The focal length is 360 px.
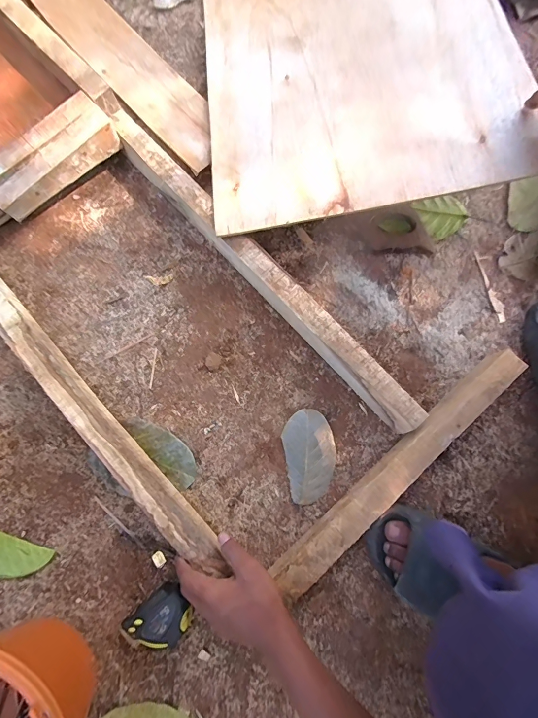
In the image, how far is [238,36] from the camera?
673 millimetres

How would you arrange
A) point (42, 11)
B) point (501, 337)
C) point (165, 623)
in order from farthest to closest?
point (42, 11)
point (501, 337)
point (165, 623)

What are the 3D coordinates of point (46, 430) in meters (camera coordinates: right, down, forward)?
(-0.342, 0.110, 0.544)

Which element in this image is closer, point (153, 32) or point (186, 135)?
point (186, 135)

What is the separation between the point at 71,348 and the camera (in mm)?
571

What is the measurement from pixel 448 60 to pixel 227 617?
0.842m

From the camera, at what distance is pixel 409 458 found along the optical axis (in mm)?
490

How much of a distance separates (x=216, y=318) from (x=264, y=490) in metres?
0.280

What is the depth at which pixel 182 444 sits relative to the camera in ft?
1.772

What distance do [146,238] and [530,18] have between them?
2.855 feet

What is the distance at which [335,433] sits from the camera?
1.812ft

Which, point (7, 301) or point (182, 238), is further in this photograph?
point (182, 238)

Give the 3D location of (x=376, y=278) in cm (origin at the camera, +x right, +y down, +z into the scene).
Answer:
(18.0, -13.5, 61.5)

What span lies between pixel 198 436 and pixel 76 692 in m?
0.383

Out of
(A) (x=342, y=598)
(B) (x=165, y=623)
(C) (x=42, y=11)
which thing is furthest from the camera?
(C) (x=42, y=11)

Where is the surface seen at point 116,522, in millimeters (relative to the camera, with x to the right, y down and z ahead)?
(-223, 238, 513)

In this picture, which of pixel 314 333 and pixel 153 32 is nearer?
pixel 314 333

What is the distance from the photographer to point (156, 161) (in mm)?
584

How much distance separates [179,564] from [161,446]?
0.166 meters

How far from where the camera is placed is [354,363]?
523 millimetres

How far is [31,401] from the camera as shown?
1.813 feet

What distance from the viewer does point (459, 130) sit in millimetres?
534

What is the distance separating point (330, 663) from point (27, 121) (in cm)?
97.6
